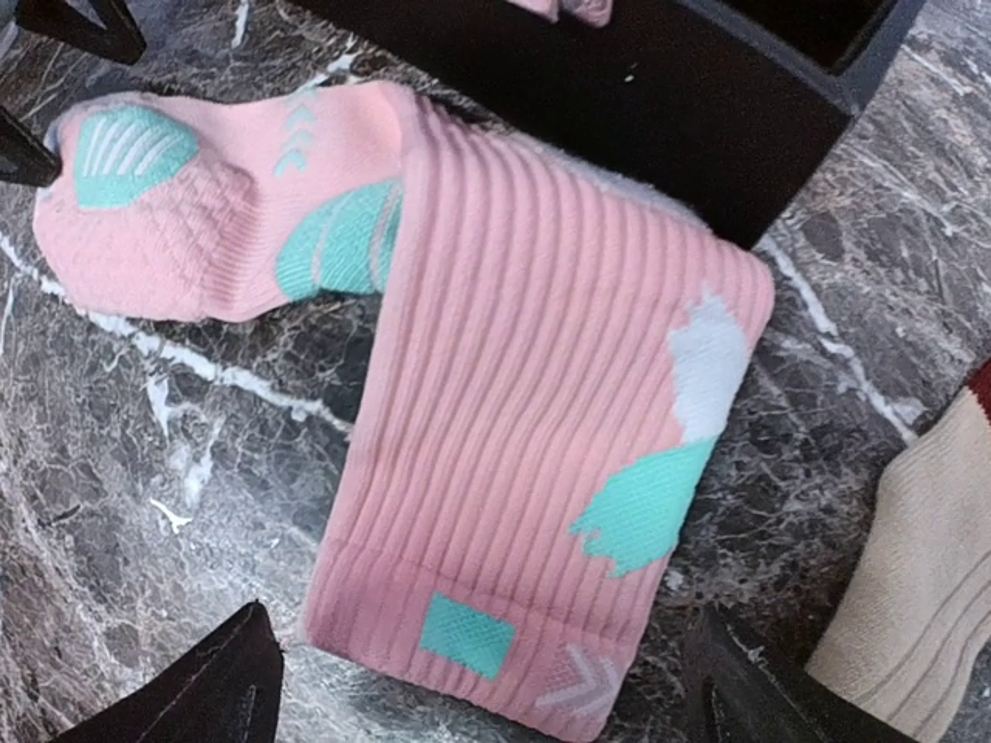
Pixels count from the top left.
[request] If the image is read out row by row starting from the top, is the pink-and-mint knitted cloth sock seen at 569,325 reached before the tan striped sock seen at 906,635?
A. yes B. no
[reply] A.
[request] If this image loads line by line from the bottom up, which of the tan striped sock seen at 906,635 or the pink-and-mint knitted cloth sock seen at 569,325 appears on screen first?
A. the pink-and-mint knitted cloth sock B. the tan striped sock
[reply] B.
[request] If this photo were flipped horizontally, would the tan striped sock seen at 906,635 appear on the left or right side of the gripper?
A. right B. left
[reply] B.
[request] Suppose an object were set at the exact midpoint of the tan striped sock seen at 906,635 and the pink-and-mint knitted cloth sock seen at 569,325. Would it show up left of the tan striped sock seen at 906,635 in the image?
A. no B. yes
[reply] B.
